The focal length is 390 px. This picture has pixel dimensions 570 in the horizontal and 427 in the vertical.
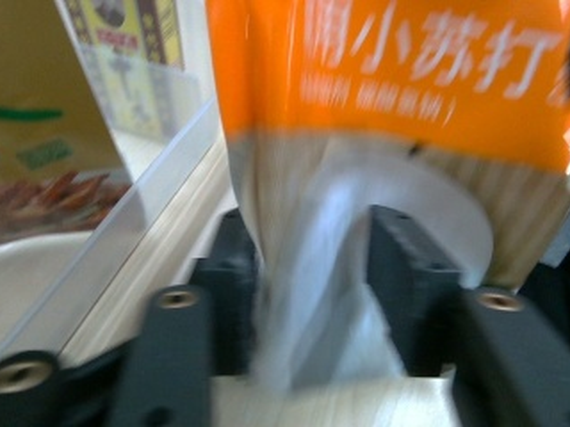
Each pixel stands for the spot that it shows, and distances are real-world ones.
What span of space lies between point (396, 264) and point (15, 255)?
0.695 feet

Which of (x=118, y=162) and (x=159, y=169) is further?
(x=159, y=169)

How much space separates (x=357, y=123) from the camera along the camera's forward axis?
112 millimetres

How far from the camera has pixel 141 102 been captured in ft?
0.847

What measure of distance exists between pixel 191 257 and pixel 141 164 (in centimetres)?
8.3

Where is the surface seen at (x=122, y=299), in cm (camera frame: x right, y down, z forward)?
(-8.5, 4.5, 20.0)

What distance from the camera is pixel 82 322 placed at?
19.0 cm

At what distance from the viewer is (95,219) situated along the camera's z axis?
0.617 feet

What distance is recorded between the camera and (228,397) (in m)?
0.176

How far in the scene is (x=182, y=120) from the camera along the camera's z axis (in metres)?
0.258

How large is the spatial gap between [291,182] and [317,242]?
0.017 meters

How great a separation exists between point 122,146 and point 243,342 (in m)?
0.228

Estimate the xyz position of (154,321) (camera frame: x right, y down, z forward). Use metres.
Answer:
(-0.023, 0.019, 0.066)

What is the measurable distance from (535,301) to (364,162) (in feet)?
0.984

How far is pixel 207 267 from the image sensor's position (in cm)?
8.1

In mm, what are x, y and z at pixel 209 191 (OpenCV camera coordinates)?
(-50, -15, 255)

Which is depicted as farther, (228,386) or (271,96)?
(228,386)

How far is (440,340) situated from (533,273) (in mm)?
329

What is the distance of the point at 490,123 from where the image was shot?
0.109 metres

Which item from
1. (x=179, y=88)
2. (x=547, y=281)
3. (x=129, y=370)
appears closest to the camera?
(x=129, y=370)

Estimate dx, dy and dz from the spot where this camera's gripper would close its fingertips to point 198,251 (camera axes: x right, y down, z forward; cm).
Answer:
(-5.8, 1.5, 11.0)

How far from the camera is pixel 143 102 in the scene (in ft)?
0.844

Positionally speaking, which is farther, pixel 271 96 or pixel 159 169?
pixel 159 169

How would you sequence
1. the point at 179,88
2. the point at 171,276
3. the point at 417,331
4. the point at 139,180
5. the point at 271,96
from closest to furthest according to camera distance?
the point at 417,331, the point at 271,96, the point at 139,180, the point at 171,276, the point at 179,88

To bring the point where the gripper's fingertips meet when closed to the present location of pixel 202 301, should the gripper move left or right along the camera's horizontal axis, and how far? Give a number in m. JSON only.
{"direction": "left", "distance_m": 0.023}

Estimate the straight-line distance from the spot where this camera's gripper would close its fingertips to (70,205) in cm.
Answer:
11.9

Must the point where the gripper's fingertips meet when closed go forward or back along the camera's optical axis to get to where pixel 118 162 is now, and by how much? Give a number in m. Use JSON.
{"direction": "forward", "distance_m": 0.047}
